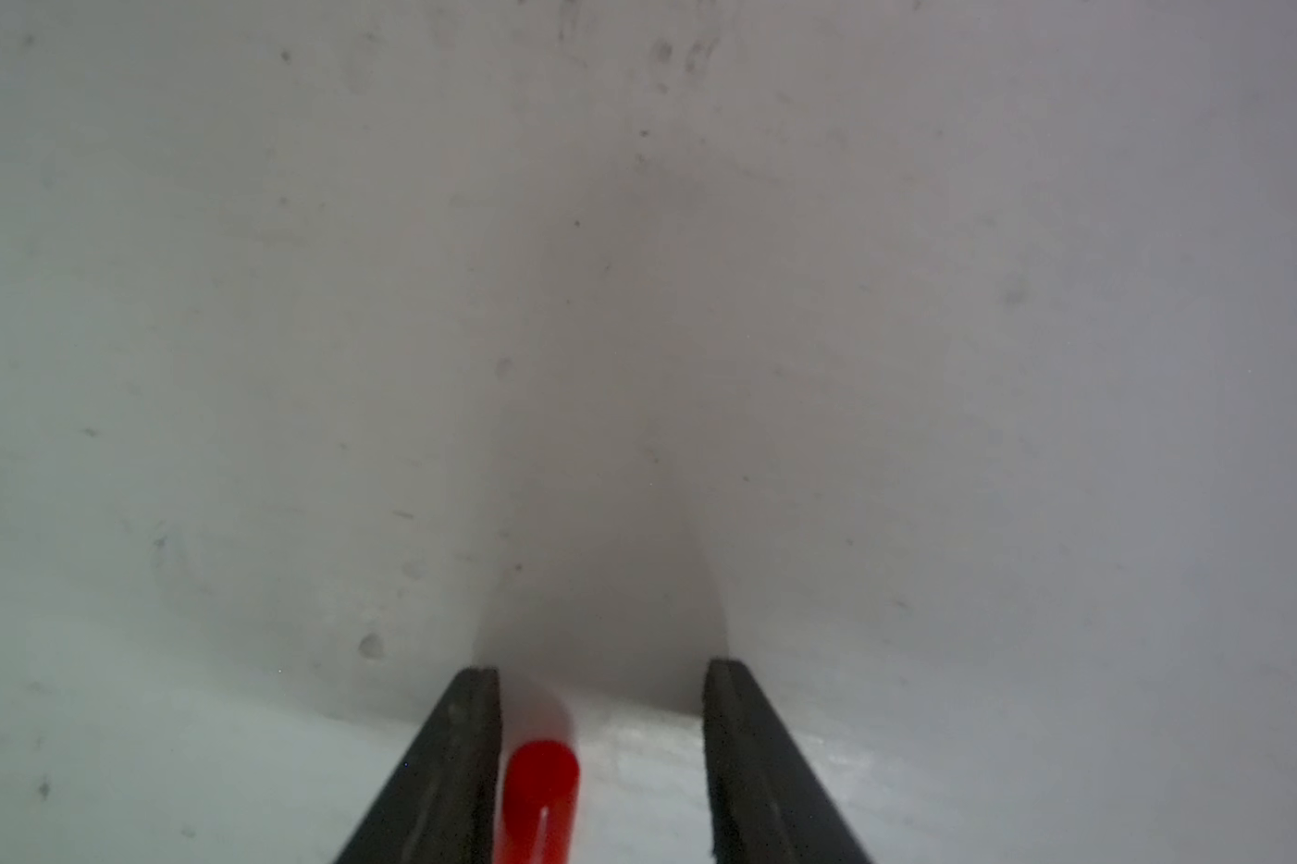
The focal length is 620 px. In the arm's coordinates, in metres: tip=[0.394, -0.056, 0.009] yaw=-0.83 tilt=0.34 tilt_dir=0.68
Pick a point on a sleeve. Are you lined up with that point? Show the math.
Sleeve: at (539, 801)
Spot straight below the gripper: (609, 689)
Gap right in the picture ≈ -0.011 m
Gap up in the picture ≈ -0.015 m
Picture right, in the arm's axes = (cos(yaw), sin(yaw)) = (cos(-0.83), sin(-0.83)) = (0.675, -0.738)
Picture up, in the arm's axes = (-sin(yaw), cos(yaw)) = (0.738, 0.675)
Move = gap right × picture right + gap up × picture up = -0.011 × (0.675, -0.738) + (-0.015) × (0.738, 0.675) = (-0.018, -0.002) m
Goal = tip + move = (0.394, -0.056) + (-0.018, -0.002) = (0.376, -0.058) m
Length of the move = √((-0.018)² + (-0.002)²) = 0.018 m
Lined up (within 0.02 m)? 0.018 < 0.02, so yes
